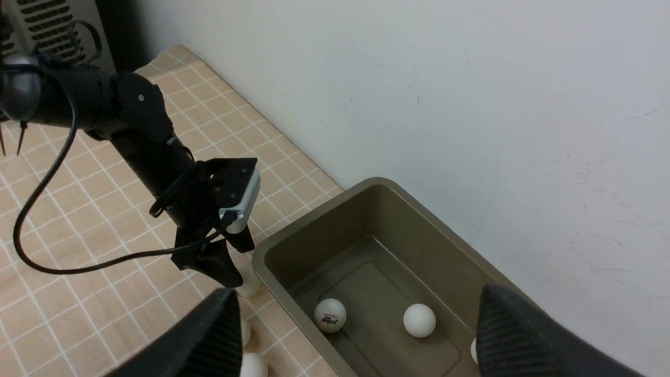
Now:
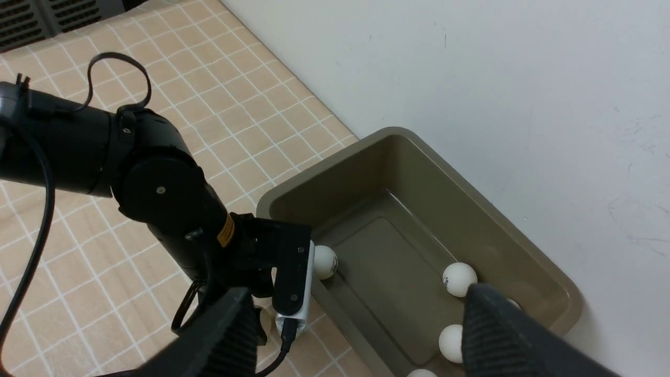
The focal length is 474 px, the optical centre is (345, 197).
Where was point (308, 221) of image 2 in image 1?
[298, 270]
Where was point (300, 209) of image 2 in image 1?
[291, 257]
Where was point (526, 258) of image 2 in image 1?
hidden
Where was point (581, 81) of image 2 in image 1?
[536, 134]
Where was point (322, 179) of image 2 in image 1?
[312, 228]
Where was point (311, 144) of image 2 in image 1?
[300, 196]
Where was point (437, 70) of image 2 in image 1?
[412, 126]
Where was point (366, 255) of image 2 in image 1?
[355, 298]
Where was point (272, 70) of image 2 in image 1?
[260, 129]
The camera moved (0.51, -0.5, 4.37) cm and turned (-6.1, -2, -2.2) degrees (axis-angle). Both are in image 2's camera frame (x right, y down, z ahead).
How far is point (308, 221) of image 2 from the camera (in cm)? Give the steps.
In image 1: (298, 270)
Lens distortion: small
Without the rotation = (298, 270) rotated by (6.1, 2, 2.2) degrees = (313, 217)
Disparity in x = 313 - 308 = 5 px, too small to triangulate
Depth by eye ≈ 58.8 cm
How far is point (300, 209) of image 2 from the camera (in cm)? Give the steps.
In image 1: (291, 257)
Lens distortion: small
Without the rotation = (291, 257) rotated by (6.1, 2, 2.2) degrees = (307, 204)
Disparity in x = 307 - 300 = 7 px, too small to triangulate
Depth by eye ≈ 56.6 cm
